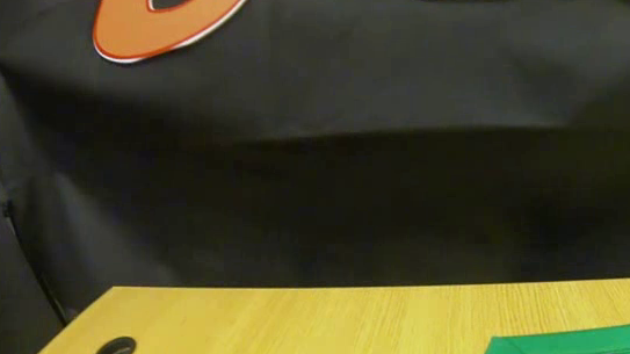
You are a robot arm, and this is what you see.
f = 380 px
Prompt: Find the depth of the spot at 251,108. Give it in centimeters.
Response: about 41.0 cm

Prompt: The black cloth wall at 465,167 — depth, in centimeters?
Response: about 33.1 cm

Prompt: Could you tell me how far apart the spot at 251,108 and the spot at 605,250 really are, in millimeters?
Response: about 424 mm

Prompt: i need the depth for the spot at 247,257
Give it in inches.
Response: about 18.2 in

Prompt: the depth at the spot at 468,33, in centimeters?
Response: about 31.2 cm

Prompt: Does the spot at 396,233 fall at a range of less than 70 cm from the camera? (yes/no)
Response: yes

